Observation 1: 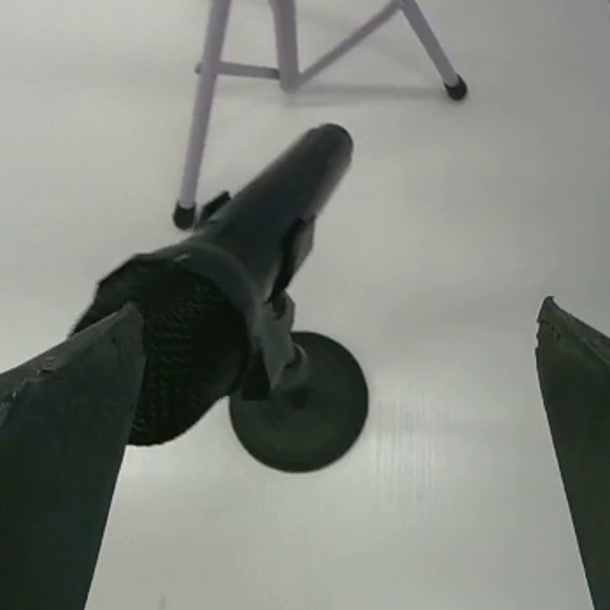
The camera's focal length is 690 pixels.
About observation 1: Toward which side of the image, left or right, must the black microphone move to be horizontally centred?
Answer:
right
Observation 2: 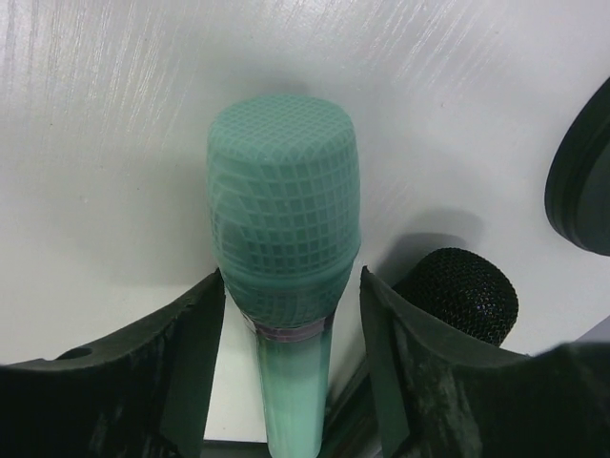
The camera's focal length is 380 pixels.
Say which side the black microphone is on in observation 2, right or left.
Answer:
right
